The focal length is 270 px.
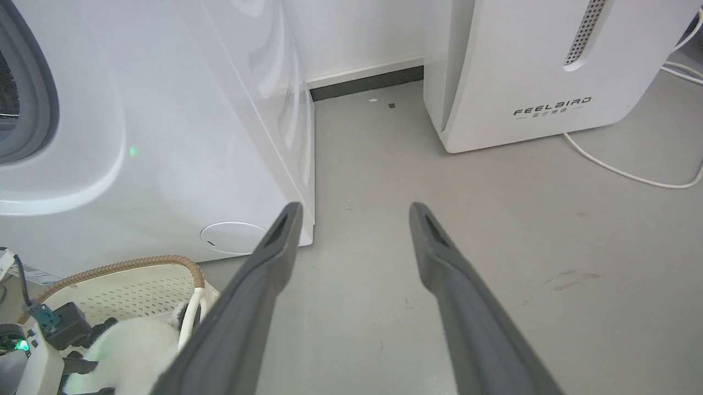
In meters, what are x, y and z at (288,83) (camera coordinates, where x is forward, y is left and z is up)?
(0.523, 0.118, 0.217)

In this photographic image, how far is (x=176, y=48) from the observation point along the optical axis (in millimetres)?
215

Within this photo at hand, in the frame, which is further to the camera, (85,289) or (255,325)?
(85,289)

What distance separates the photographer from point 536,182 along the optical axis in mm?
514

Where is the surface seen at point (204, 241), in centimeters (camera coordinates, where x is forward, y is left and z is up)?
(44.3, 24.0, -7.6)

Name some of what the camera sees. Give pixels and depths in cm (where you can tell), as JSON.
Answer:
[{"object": "white cable", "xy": [620, 173]}, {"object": "white appliance marked FEELBIRD", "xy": [522, 82], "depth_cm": 44.2}, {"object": "washing machine", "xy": [164, 137], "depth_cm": 27.9}, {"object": "dark skirting strip", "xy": [365, 85], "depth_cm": 80.9}, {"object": "round flush cover", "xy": [233, 237], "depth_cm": 44.1}]

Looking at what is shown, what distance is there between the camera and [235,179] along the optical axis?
33.8cm

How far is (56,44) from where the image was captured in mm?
218

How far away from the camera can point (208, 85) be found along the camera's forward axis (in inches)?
9.53

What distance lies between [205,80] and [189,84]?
0.053ft

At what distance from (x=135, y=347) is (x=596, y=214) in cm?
73.4

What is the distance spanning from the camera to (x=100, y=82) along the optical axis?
246 mm

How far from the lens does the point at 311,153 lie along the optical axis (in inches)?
24.29

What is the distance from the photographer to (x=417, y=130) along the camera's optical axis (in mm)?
666

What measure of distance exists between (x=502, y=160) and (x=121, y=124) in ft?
2.047

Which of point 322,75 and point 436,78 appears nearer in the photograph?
point 436,78

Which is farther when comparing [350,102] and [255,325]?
[350,102]

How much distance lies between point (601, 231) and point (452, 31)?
0.409 metres
